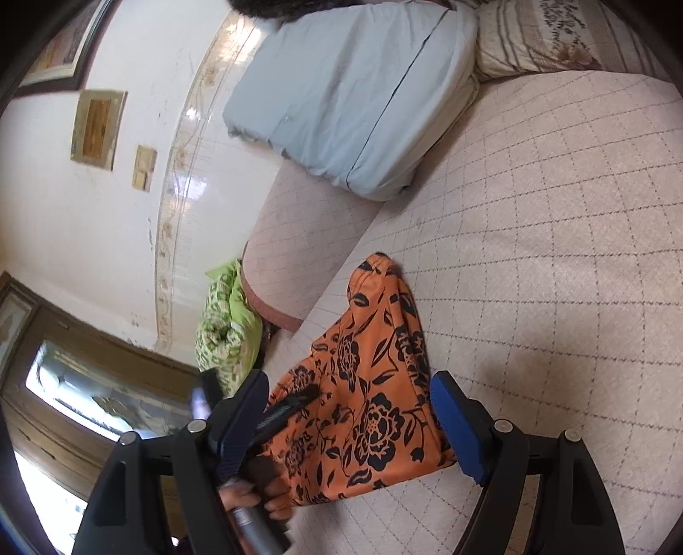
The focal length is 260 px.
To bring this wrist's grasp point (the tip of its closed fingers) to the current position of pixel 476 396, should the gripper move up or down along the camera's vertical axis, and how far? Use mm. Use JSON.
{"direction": "down", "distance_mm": 41}

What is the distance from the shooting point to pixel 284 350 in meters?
0.737

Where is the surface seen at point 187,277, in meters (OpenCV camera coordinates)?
(-0.694, -0.104, 1.008)

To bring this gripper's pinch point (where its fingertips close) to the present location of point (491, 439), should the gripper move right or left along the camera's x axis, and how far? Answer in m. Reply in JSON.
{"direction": "right", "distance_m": 0.046}

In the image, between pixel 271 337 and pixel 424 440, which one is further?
pixel 271 337

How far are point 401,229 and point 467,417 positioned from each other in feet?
1.093

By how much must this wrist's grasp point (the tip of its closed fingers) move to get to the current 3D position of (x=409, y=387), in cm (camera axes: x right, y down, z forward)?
(5.3, 3.7, 8.0)

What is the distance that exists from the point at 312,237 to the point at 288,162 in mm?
190

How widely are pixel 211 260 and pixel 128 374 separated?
0.903 m

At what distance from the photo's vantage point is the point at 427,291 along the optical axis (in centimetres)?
28.6

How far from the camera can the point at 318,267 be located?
60.7cm

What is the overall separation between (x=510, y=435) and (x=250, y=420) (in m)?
0.092

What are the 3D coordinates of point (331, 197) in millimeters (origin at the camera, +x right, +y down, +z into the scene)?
(-28, -209, 503)

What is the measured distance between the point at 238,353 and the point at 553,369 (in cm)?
71.0

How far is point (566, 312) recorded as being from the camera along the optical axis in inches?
5.24

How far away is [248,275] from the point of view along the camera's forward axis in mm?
708

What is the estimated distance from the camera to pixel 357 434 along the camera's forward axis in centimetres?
24.5

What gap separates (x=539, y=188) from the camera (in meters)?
0.171

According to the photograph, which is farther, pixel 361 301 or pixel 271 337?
pixel 271 337

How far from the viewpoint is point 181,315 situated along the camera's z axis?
3.827 feet

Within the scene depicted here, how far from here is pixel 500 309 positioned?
18.9 centimetres

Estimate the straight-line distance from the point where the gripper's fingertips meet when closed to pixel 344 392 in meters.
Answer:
0.213

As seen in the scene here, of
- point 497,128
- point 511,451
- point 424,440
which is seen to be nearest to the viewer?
point 511,451

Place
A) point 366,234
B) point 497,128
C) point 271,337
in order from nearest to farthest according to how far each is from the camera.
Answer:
point 497,128, point 366,234, point 271,337

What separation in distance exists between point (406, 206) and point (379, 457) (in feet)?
1.135

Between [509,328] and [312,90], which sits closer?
[509,328]

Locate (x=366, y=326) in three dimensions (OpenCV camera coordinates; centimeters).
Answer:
(2.4, 2.9, 30.0)
